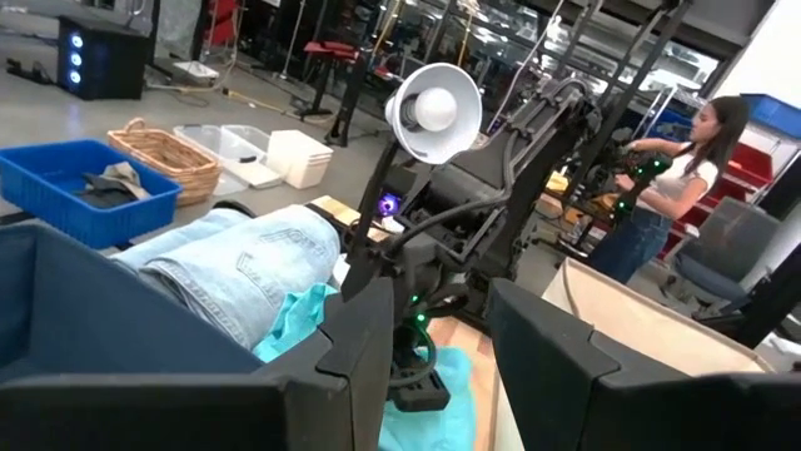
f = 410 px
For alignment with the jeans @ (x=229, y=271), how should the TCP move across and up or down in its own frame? Left: 22.3 cm, down: 15.7 cm.
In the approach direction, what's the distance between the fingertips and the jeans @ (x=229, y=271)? Approx. 34.4 cm.
